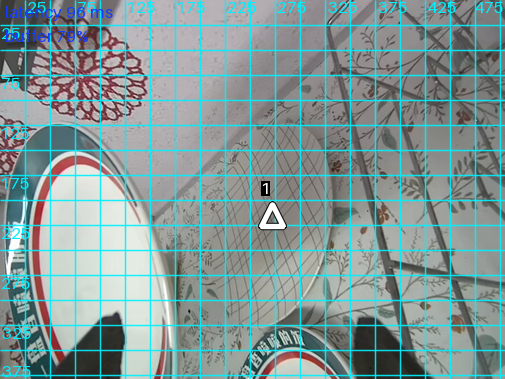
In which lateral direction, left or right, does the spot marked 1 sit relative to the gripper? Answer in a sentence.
Horizontally, the spot marked 1 is offset from the gripper to the right.
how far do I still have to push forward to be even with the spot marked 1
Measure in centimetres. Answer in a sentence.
Depth-wise, along the approach, the spot marked 1 lies in front of the fingers by 32.0 cm.
